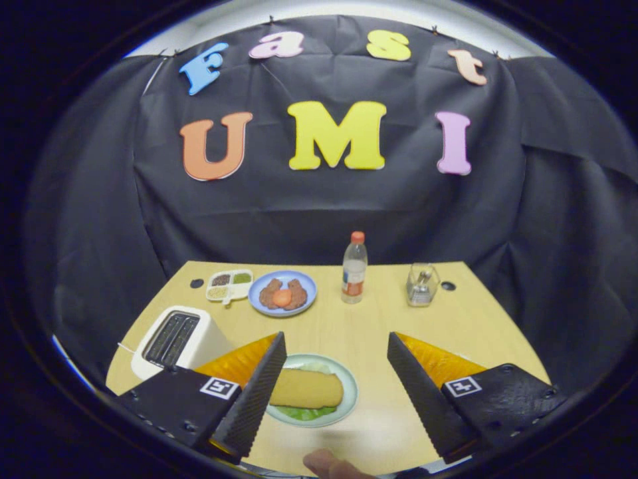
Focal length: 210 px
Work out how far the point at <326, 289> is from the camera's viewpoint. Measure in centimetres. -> 65.3
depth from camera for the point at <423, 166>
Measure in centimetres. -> 72.5
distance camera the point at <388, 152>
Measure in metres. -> 0.719
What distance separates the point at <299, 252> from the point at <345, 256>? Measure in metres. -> 0.381
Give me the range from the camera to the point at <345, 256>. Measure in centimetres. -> 54.0
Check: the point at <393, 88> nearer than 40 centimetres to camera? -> no
